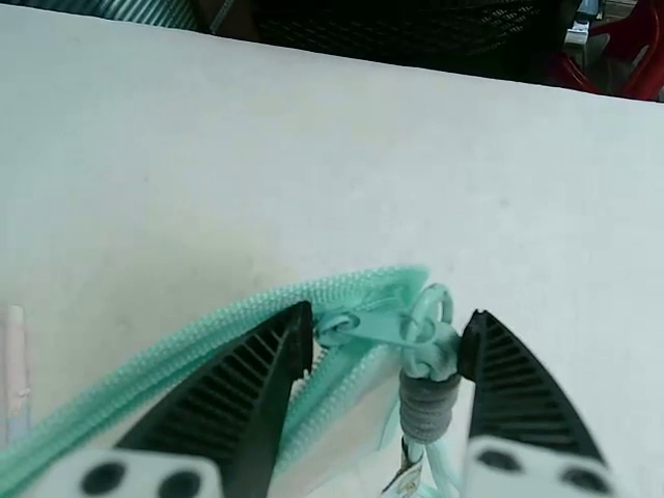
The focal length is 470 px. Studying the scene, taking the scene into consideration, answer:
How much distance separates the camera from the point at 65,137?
13.38 inches

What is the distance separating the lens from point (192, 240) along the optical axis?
31.4 centimetres

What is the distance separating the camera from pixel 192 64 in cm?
36.0

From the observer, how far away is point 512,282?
30.5 cm

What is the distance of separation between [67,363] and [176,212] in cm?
11.5

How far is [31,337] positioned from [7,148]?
143 mm

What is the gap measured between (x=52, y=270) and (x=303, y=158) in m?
0.182

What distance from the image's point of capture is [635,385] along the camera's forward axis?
0.285 meters

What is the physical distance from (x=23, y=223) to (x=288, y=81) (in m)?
0.211

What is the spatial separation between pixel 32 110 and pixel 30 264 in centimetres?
12.2

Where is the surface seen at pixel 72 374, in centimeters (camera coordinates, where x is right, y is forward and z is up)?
(-16.5, 28.6, -7.6)

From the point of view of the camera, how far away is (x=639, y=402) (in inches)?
11.12

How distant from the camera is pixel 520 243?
1.030ft

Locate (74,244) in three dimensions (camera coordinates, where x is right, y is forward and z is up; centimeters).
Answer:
(-17.9, 31.4, 0.3)

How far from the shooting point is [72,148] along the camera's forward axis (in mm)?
337

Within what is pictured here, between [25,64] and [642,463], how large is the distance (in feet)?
1.663

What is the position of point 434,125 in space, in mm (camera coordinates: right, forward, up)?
(67, 343, 91)

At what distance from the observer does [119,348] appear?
29.1 centimetres
